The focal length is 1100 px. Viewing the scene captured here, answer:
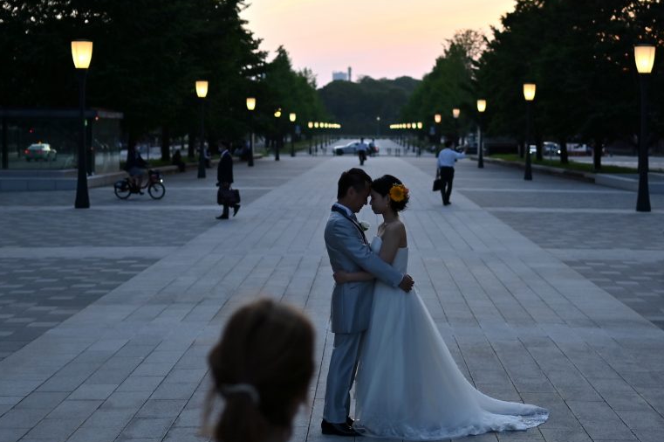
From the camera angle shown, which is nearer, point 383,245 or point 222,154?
point 383,245

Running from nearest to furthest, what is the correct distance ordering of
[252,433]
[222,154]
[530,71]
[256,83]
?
1. [252,433]
2. [222,154]
3. [530,71]
4. [256,83]

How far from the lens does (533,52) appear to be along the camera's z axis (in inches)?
2244

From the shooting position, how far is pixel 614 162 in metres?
73.8

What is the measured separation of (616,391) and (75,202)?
2051 cm

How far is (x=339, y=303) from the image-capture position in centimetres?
654

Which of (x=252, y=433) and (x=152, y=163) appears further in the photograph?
(x=152, y=163)

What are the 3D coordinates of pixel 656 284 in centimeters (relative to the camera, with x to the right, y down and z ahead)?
(392, 76, 1309)

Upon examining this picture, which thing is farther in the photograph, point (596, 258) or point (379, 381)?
point (596, 258)

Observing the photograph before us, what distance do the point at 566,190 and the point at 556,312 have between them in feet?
79.2

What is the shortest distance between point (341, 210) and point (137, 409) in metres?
1.98

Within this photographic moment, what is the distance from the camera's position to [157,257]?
15844 mm

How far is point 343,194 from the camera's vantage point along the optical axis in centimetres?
633

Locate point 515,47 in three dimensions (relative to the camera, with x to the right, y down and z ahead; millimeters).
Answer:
(10035, -9489, 59703)

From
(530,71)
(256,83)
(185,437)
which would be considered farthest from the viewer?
(256,83)

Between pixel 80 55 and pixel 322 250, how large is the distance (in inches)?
457

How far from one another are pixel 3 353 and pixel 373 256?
3992 mm

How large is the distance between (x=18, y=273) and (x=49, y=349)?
511 centimetres

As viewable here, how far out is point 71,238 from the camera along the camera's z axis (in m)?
18.7

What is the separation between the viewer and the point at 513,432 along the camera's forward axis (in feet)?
21.7

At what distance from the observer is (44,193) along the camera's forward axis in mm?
32641

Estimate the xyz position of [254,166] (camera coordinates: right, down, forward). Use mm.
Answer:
(-4241, -2981, 60098)

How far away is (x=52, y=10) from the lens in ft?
143
